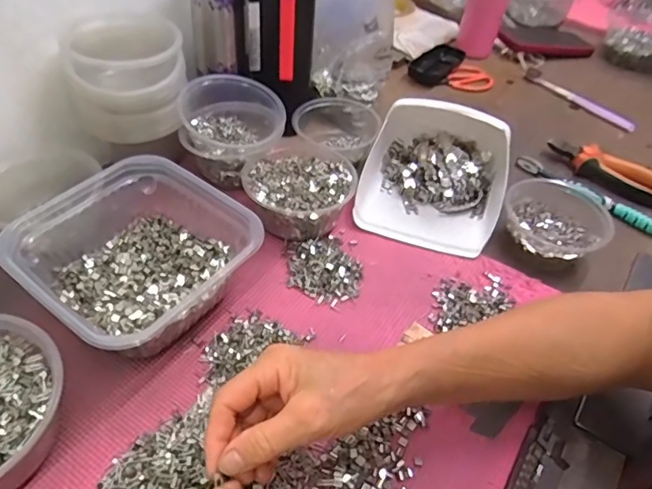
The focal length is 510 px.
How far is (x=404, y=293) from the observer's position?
0.51 m

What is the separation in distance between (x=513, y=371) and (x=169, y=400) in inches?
10.32

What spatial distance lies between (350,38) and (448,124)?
0.633ft

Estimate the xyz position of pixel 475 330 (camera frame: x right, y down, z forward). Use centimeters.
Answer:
(10.3, 6.0, 36.1)

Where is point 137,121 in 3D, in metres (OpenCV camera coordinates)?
(-0.196, -0.127, 0.525)

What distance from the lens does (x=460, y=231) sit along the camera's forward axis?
22.23 inches

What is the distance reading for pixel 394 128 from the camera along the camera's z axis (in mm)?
647

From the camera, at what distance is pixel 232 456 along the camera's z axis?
0.30 meters

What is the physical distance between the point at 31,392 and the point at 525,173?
595 mm

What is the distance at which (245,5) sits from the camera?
60.3 cm

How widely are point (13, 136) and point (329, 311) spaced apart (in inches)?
14.69

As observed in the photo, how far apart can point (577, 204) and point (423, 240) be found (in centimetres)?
17.4

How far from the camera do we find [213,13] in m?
0.58

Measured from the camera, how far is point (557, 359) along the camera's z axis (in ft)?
1.18

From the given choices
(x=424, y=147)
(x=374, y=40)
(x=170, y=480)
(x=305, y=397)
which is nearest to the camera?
(x=305, y=397)

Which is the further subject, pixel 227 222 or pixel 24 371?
pixel 227 222

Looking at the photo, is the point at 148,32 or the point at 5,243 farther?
the point at 148,32

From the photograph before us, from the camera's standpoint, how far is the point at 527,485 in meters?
0.38

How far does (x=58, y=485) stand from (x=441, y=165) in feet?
1.60

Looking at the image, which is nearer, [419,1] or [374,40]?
[374,40]

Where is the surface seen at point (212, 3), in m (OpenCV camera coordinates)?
(-0.129, -0.272, 0.576)

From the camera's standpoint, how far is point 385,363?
327 mm

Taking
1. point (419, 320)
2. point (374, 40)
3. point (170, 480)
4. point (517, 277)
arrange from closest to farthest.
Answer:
point (170, 480), point (419, 320), point (517, 277), point (374, 40)
